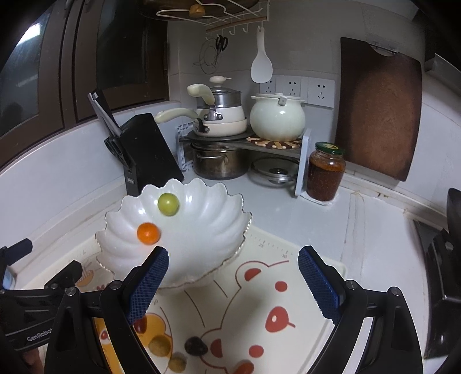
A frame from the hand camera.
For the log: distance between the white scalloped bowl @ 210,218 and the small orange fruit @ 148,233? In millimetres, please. Close to 135 mm.
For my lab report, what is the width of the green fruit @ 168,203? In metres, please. About 0.051 m.
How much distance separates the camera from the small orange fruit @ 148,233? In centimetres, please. The depth is 30.3 cm.
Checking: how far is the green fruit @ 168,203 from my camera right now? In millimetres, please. Somewhere near 369 mm.
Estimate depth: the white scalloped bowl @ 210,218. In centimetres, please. 37.7 cm or so.
